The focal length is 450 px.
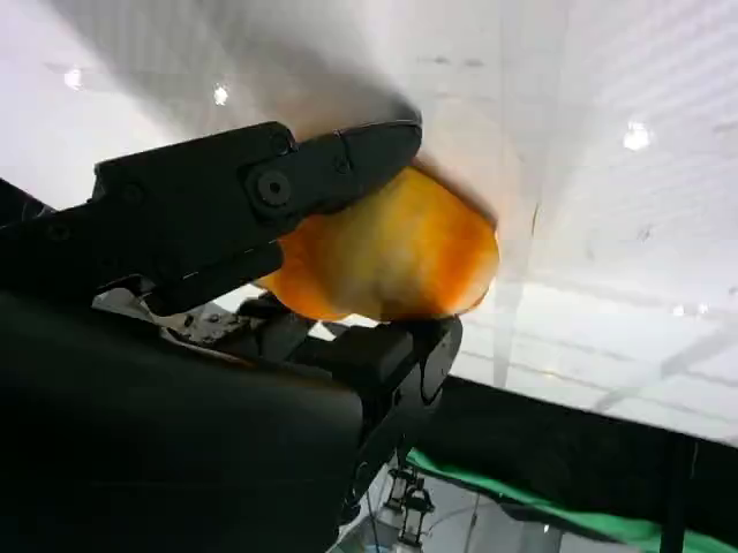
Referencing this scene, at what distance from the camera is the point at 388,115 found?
129mm

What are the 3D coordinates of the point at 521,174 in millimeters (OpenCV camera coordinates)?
(45, -31, 133)

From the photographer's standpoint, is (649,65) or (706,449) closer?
(649,65)

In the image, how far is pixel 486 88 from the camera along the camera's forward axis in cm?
10.7

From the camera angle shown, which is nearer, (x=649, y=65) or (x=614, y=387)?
(x=649, y=65)

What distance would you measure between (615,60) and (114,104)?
0.178 metres

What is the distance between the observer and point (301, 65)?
122 mm

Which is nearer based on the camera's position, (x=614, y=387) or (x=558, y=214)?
(x=558, y=214)

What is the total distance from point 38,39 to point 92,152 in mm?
91

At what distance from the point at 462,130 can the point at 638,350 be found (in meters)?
0.180

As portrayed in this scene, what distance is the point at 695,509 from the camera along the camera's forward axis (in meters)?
0.613

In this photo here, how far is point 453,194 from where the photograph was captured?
0.153m

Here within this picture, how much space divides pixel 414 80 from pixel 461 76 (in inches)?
0.49

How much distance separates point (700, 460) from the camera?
2.040 feet

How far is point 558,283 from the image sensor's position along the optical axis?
0.193 meters

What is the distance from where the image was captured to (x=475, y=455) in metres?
0.707

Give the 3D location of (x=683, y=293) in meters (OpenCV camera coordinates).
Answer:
(0.115, 0.005, 0.165)
